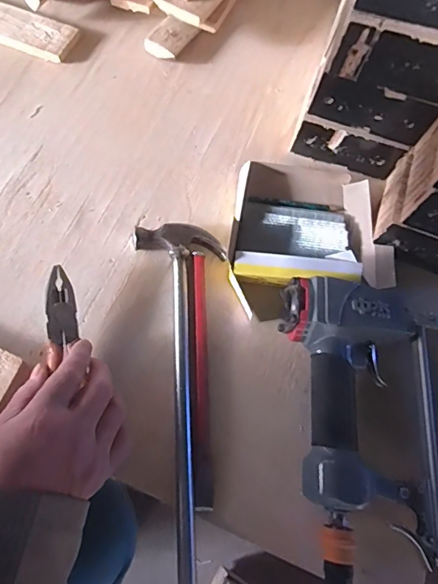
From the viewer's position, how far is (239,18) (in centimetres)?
63.3

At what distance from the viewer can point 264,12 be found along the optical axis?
0.648 metres

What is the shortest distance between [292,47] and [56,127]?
1.144 feet

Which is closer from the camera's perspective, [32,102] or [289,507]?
[289,507]

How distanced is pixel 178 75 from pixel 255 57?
11.3 centimetres

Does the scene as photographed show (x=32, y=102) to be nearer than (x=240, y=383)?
No

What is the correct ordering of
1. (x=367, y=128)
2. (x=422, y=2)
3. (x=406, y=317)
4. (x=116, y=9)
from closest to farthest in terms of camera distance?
(x=422, y=2) < (x=406, y=317) < (x=367, y=128) < (x=116, y=9)

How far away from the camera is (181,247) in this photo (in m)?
0.473

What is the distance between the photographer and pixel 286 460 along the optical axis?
1.410ft

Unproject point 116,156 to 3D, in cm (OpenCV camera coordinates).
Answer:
(-12.3, -16.2, 52.0)

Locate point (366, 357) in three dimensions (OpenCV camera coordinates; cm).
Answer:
(13.6, 6.0, 44.7)

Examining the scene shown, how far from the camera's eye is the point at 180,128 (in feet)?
1.803

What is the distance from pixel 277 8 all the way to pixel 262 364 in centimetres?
52.8

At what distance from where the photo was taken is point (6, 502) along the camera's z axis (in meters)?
0.334

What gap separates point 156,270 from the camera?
0.481m

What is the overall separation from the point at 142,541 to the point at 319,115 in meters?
0.901

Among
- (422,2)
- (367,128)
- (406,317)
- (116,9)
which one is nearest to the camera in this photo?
(422,2)

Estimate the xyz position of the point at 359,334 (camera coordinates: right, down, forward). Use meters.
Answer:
(0.127, 0.038, 0.433)

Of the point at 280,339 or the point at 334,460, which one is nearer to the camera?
the point at 334,460

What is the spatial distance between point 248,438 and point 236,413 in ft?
0.081

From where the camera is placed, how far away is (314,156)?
554 mm

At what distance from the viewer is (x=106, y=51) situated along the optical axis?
1.920 ft

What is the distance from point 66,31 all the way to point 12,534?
1.928 ft
